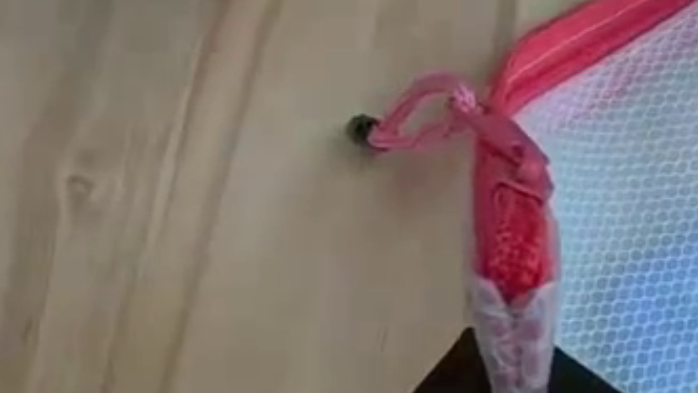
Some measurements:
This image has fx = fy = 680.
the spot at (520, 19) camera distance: 20.9 centimeters.
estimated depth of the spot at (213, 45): 18.1 centimeters.
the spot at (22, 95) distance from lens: 16.7 centimeters.
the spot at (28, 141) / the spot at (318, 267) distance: 7.3 centimeters.
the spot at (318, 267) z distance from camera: 17.9 centimeters.
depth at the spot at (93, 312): 16.3 centimeters.
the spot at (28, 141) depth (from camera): 16.6 centimeters.
